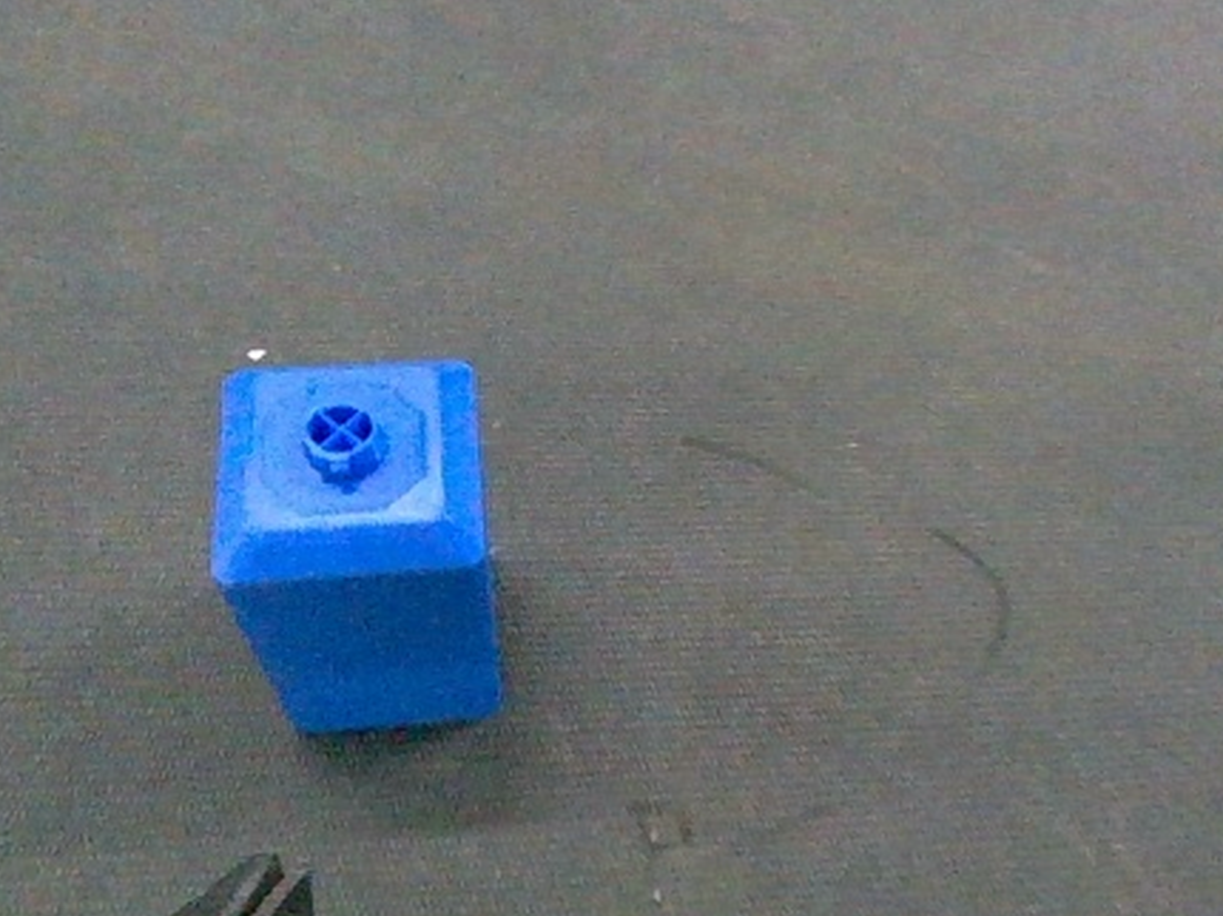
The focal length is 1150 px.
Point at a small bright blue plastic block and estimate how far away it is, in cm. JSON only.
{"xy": [351, 567], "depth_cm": 19.6}
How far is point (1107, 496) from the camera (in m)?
0.305
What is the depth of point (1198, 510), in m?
0.306
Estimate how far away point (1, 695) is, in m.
0.247
